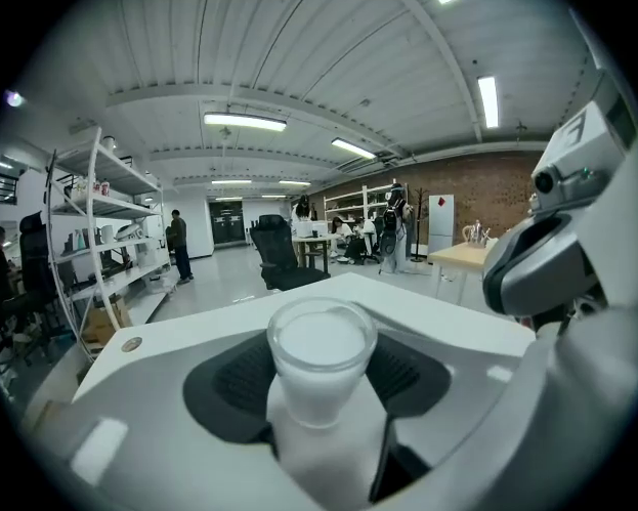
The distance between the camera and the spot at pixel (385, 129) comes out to 212 cm.
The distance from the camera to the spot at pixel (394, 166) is 306 cm.
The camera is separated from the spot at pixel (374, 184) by 380 cm.
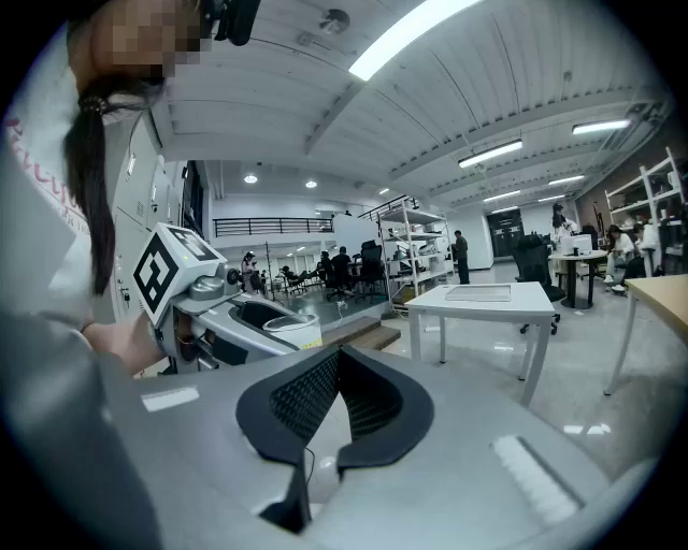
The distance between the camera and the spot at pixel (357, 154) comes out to 209 cm.
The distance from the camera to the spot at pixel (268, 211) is 626 cm.
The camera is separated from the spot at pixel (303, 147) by 171 cm.
